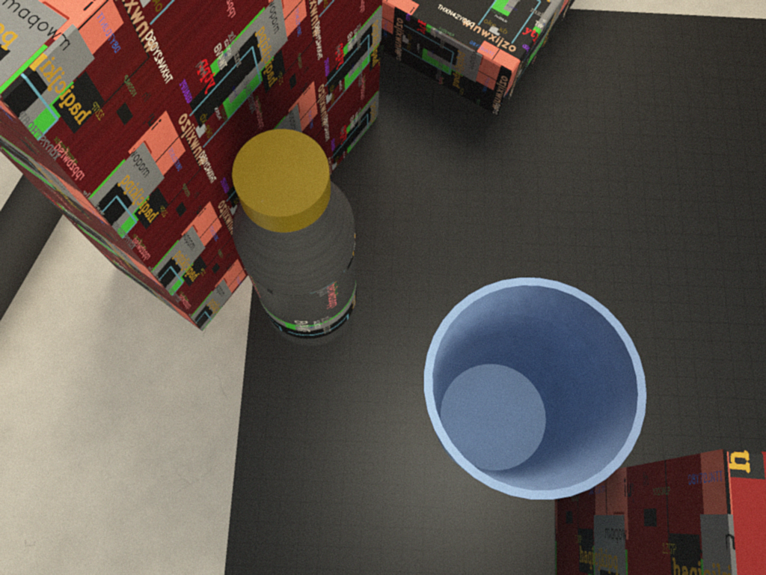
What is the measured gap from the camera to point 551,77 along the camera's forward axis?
408mm

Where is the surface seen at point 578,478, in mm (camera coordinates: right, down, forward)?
(70, 68, 262)

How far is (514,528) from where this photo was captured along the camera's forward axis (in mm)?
337

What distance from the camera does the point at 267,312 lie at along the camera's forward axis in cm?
33.2

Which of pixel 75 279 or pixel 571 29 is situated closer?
pixel 75 279

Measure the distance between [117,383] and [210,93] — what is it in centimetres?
17.5

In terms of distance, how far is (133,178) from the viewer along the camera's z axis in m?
0.224

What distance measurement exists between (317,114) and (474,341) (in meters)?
0.120

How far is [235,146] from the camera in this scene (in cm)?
27.0

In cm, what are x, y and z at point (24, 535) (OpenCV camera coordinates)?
(-16.1, 11.1, 33.0)

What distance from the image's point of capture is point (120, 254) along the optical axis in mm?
292

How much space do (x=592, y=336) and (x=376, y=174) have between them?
0.505 ft

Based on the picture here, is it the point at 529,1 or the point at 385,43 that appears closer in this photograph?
the point at 529,1

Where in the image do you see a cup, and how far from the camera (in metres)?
(535, 388), 0.352 metres

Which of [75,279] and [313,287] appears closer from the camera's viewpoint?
[313,287]

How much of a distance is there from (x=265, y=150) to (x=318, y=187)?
0.021m

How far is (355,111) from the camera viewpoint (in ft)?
1.185

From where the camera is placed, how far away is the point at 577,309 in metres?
0.280
